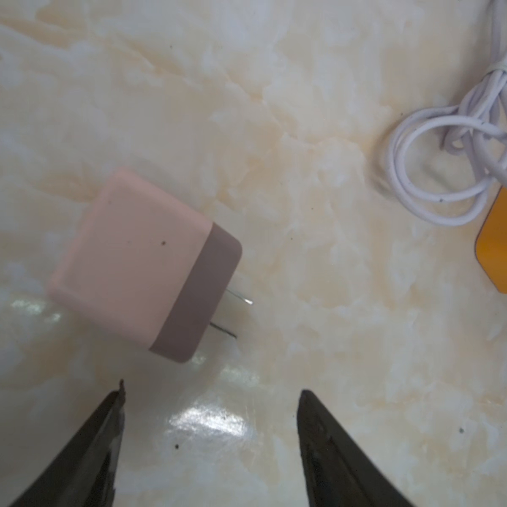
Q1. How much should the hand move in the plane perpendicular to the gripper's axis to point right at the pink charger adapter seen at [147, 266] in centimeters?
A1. left by 1.8 centimeters; up by 4.8 centimeters

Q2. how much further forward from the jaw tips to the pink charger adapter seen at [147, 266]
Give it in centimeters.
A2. 0.5 centimeters

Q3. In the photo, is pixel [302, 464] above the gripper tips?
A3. no

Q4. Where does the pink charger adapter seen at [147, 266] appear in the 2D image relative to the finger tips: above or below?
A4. above

